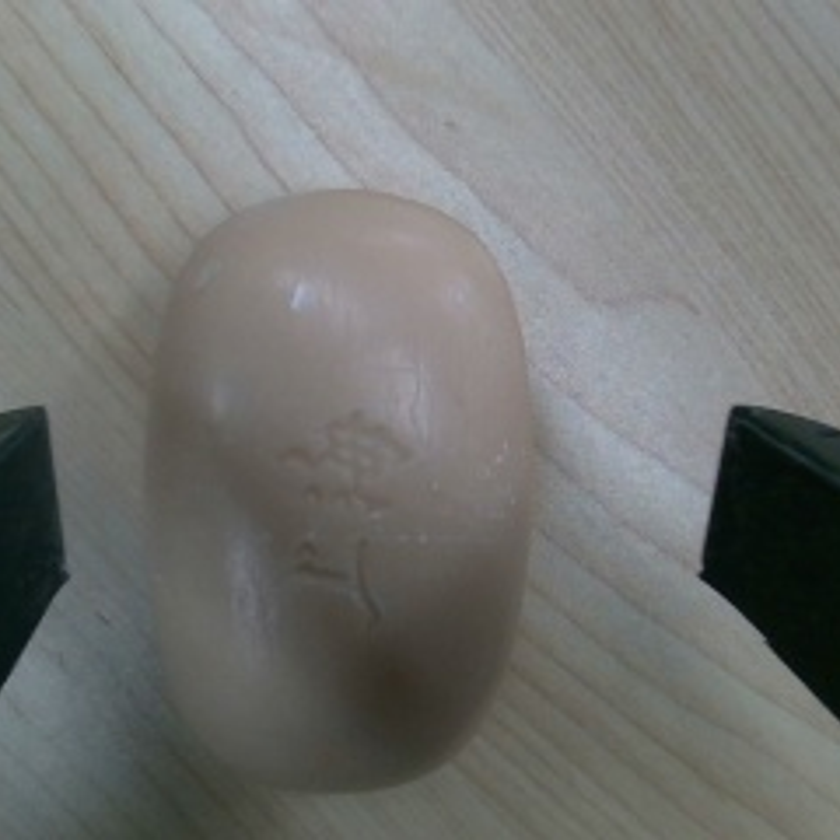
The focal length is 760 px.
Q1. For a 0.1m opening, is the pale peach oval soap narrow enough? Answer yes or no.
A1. Yes.

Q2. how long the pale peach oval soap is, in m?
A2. Approx. 0.088m.

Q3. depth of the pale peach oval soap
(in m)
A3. Approx. 0.103m.

